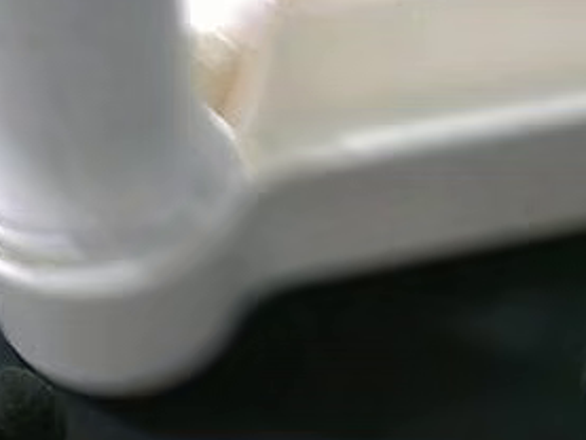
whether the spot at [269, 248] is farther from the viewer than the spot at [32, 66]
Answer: Yes.
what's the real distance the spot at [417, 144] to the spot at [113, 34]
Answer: roughly 72 millimeters
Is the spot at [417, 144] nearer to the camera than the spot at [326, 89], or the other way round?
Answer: Going with the spot at [417, 144].
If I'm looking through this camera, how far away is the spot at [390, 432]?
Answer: I'd say 188 millimeters.
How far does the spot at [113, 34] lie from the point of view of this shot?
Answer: 130 millimeters from the camera.
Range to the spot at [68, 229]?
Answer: That's 157 millimeters.
